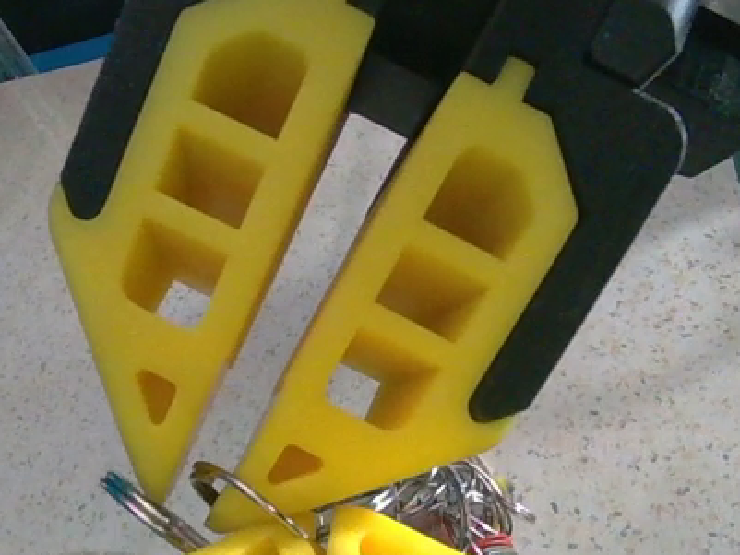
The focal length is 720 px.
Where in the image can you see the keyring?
(259, 493)

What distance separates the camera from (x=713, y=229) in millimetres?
379

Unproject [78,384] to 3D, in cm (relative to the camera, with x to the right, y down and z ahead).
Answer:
(-18.3, 6.7, 43.6)

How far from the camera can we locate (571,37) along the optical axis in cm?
7.8

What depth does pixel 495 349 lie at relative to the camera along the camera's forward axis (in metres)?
0.083

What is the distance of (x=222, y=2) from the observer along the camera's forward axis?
7.8cm

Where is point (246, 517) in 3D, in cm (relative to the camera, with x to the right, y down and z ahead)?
(-1.5, 2.9, 8.5)

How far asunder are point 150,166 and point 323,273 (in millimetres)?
360

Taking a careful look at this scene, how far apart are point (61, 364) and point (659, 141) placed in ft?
1.460

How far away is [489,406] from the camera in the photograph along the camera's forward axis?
3.30 inches

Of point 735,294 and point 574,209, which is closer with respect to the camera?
point 574,209

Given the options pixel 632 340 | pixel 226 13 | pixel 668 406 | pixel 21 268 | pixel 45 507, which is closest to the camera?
pixel 226 13

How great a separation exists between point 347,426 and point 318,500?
0.010 meters

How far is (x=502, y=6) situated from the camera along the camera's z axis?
7.7 centimetres

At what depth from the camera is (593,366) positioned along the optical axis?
1.138 feet

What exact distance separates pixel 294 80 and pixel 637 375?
0.966 ft

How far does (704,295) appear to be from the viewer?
35.5 cm

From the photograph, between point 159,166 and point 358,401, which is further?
point 358,401
